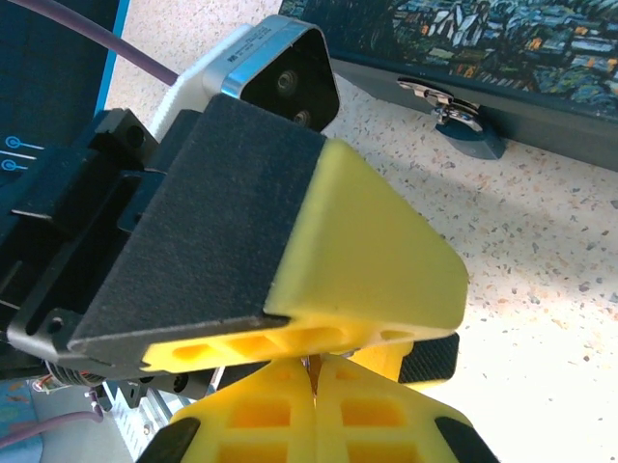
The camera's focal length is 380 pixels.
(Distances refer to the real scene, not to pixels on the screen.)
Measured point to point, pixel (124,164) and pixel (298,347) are seven centimetres apart.
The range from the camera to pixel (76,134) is sixty-two centimetres.
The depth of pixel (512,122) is fourteen centimetres.
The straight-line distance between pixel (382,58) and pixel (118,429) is forty-seven centimetres.
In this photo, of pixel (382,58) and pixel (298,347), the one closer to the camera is pixel (298,347).
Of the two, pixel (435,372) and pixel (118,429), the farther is pixel (118,429).
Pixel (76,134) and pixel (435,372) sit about sixty-nine centimetres from each other.
